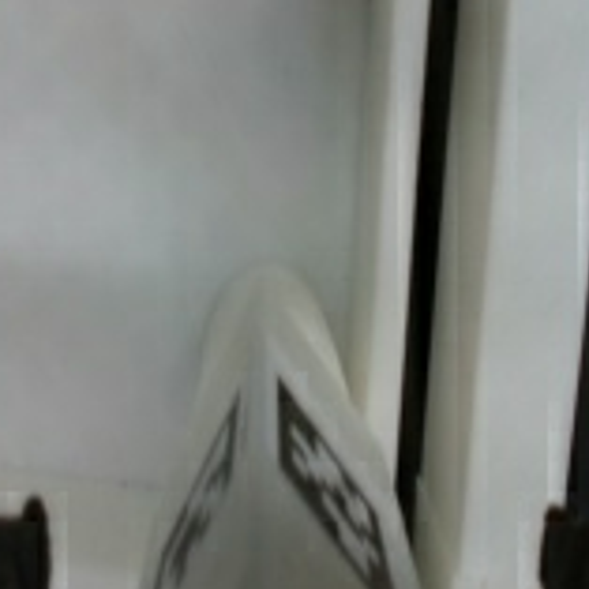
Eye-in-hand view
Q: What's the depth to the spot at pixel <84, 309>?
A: 14.1cm
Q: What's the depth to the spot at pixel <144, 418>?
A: 14.6cm
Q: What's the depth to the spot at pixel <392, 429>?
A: 13.0cm
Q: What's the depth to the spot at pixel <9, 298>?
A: 14.0cm
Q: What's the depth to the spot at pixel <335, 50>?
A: 13.7cm
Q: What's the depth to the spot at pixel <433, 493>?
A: 13.5cm
